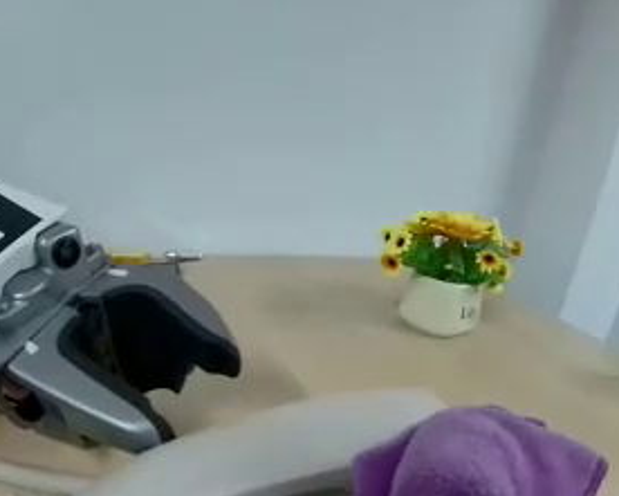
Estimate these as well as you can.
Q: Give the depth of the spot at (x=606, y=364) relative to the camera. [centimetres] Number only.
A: 37
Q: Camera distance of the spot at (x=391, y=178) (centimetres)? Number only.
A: 89
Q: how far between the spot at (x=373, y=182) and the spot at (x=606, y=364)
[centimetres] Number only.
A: 67
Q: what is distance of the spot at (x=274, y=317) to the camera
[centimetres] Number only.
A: 47
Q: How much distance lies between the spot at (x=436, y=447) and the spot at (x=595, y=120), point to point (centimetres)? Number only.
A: 120
